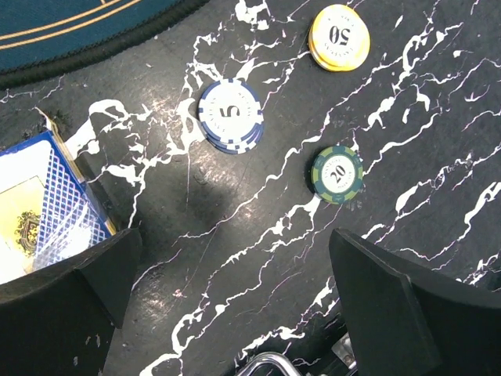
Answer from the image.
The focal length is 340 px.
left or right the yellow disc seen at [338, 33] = right
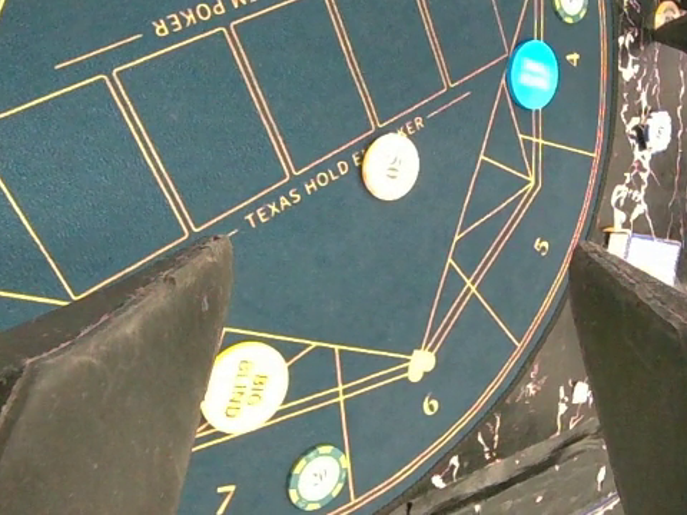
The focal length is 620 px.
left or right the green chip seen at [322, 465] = left
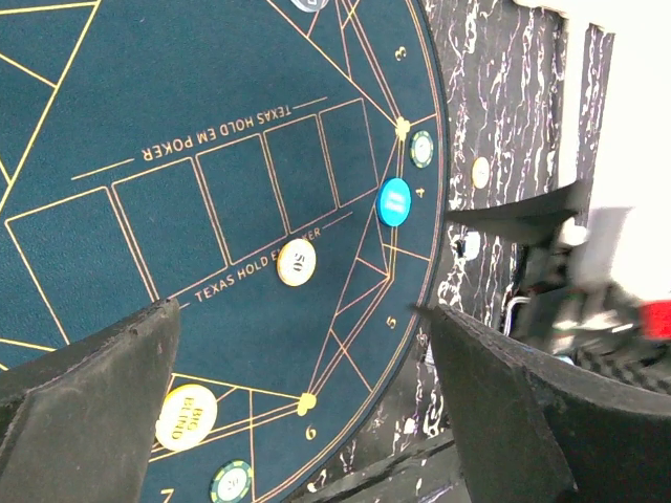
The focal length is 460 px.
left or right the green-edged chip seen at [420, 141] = right
